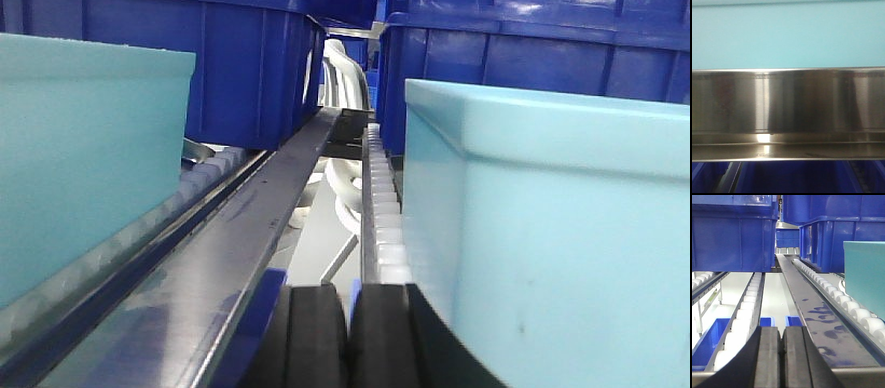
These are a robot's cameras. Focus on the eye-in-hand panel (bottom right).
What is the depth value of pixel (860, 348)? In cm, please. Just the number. 21.8
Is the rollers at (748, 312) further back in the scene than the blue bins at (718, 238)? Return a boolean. False
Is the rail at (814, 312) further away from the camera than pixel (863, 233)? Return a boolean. False
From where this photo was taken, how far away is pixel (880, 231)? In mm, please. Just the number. 603
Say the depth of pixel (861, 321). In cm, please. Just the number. 29.5
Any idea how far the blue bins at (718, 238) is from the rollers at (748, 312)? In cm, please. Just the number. 31.9
